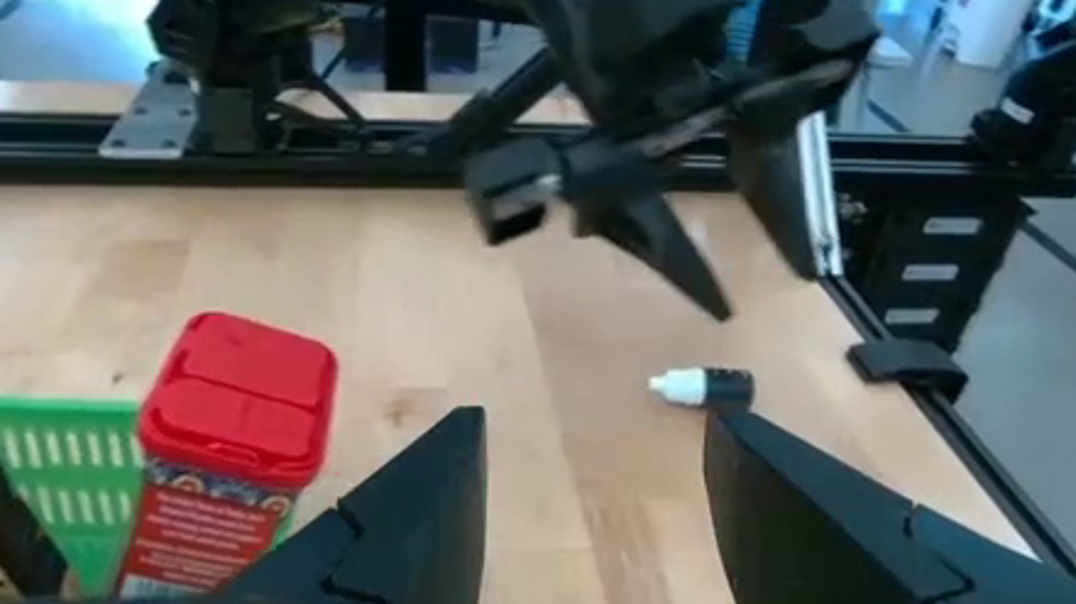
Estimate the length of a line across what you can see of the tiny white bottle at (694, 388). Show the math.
Real size ≈ 4.8 cm
Opposite edges: (651, 388), (754, 388)
Size in pixels = 754 − 651 = 103 px
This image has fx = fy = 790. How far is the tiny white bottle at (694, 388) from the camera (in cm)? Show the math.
Depth = focal length × real size ÷ size in pixels = 790 × 4.8 ÷ 103 = 36.8 cm
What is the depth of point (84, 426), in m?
0.251
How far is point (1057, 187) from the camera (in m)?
0.607
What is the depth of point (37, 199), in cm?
48.2
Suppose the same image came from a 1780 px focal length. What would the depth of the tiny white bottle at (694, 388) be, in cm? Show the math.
Depth = focal length × real size ÷ size in pixels = 1780 × 4.8 ÷ 103 = 83.0 cm
